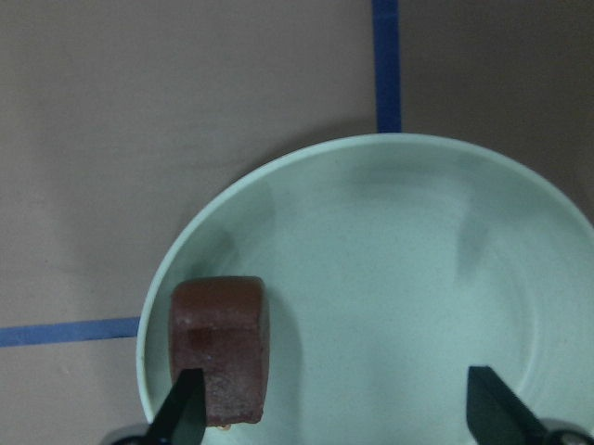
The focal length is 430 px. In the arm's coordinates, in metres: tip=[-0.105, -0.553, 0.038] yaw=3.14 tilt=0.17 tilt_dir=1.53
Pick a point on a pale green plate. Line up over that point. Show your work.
Pale green plate: at (415, 257)
Where the gripper would land: (327, 327)
Gap right in the image ≈ 0.038 m
Gap up in the image ≈ 0.034 m
Image right, in the arm's axes = (cos(yaw), sin(yaw)) = (cos(3.14), sin(3.14)) = (-1.000, 0.002)
Image up, in the arm's axes = (-sin(yaw), cos(yaw)) = (-0.002, -1.000)
Move = gap right × image right + gap up × image up = 0.038 × (-1.000, 0.002) + 0.034 × (-0.002, -1.000) = (-0.038, -0.034) m
Target = tip + move = (-0.105, -0.553) + (-0.038, -0.034) = (-0.143, -0.587) m
Length of the move = √((-0.038)² + (-0.034)²) = 0.051 m
Lined up to begin with (within 0.02 m)? 0.051 ≥ 0.02, so no
